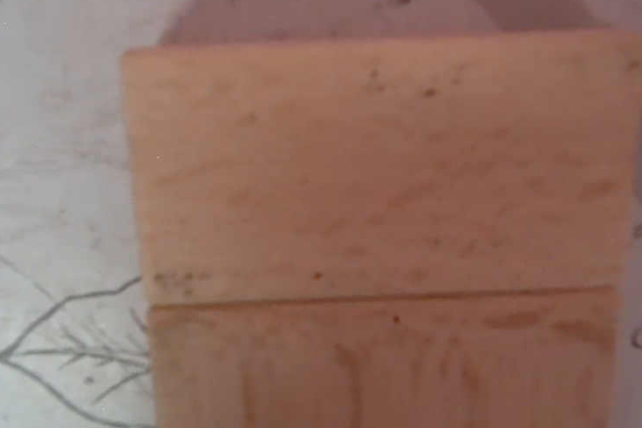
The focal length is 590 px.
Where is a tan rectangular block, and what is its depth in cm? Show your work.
Pixel: (367, 405)
Endpoints: (157, 413), (608, 396)
Size in the image = √((608 - 157)² + (413 - 396)²) = 451 px
True size ≈ 5.9 cm
Distance = focal length · true size / size in the image = 590 · 5.9 / 451 = 7.7 cm
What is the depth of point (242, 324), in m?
0.074
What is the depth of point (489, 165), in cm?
6.9
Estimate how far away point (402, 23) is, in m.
0.079
